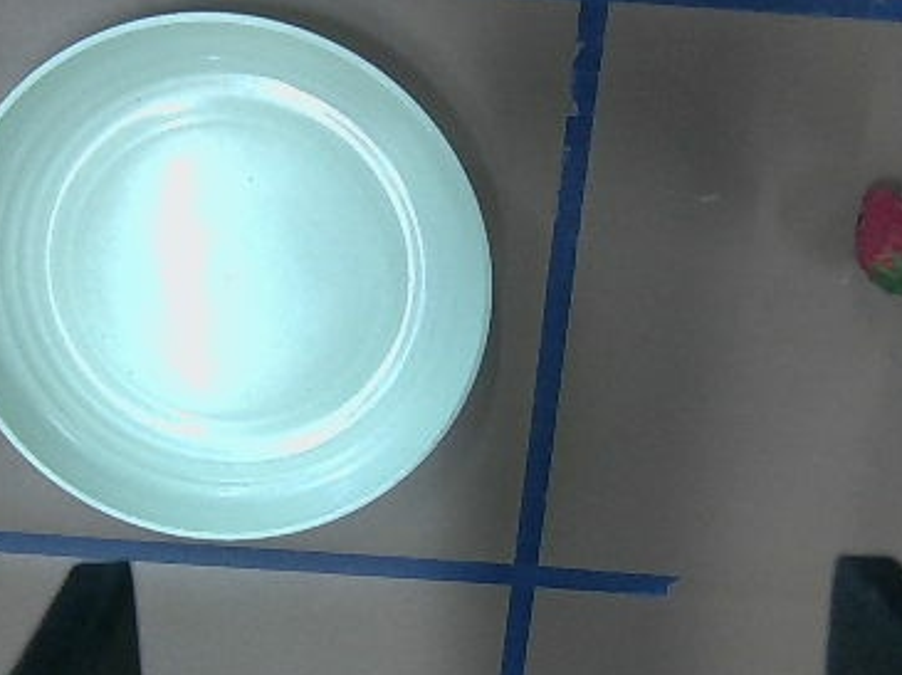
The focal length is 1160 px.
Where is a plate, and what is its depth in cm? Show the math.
Location: (216, 241)
Edge pixels: (217, 13), (217, 537)
Span in the image = 537 - 13 = 524 px
Actual span ~ 19.7 cm
Depth = focal length * actual span / span in the image = 1160 * 19.7 / 524 = 43.6 cm
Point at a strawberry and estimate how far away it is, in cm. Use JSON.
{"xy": [890, 223], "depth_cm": 41.1}
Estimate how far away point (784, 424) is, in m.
0.456
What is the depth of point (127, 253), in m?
0.429
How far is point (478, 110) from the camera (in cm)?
41.9
